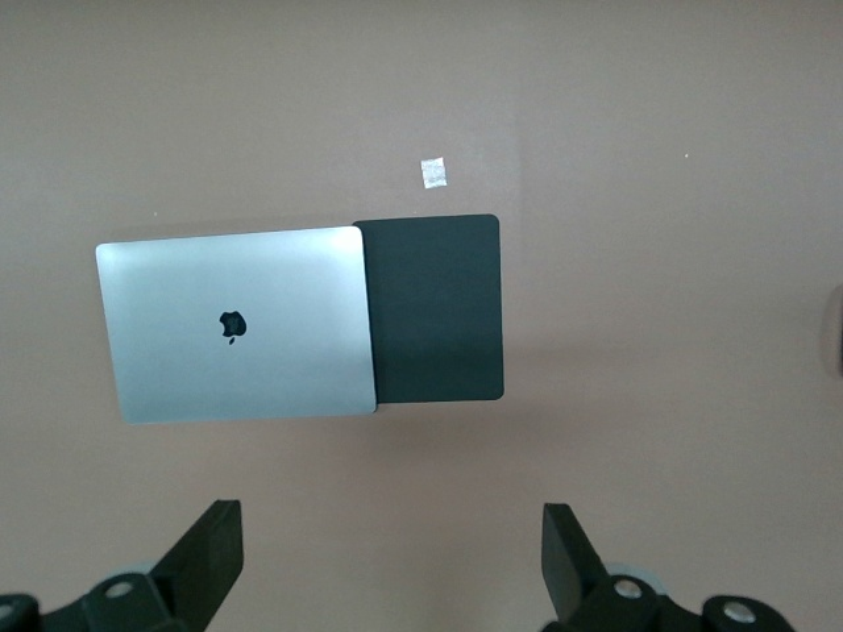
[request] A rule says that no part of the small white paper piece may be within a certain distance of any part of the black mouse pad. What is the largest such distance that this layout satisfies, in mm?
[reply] 30
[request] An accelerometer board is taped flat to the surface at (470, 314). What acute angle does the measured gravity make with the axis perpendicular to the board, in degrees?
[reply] 0
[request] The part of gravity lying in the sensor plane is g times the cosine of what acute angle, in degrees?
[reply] 81
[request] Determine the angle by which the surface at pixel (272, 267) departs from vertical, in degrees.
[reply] 90
